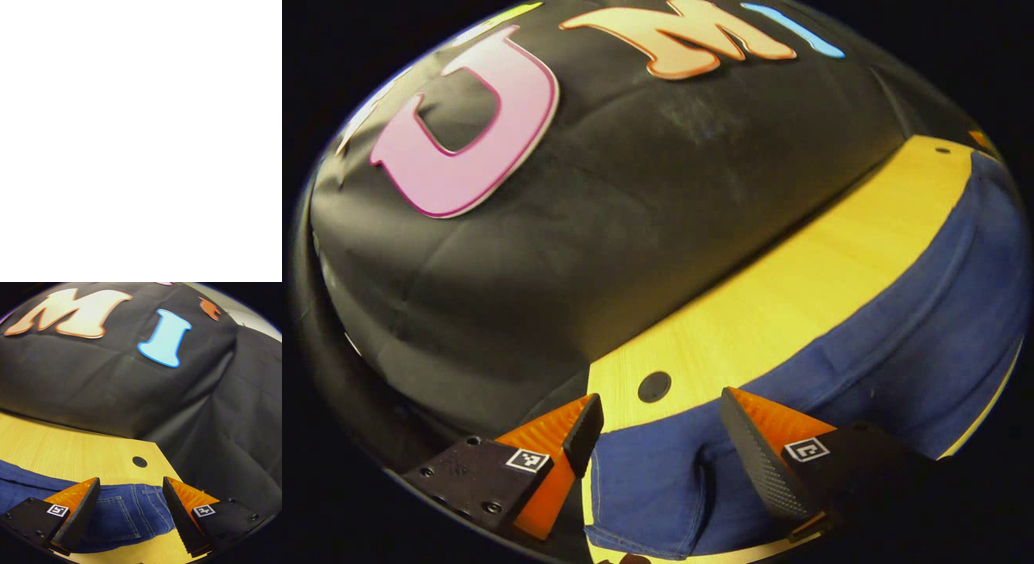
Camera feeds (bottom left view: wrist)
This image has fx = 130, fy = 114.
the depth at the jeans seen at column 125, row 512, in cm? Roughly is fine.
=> 19 cm
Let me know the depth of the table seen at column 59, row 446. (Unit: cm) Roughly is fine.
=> 29 cm
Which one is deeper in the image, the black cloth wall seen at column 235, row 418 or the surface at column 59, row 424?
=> The black cloth wall seen at column 235, row 418
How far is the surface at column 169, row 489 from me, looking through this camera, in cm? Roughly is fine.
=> 12 cm
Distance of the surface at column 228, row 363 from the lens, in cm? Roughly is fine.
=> 52 cm
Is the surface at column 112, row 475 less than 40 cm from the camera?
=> Yes
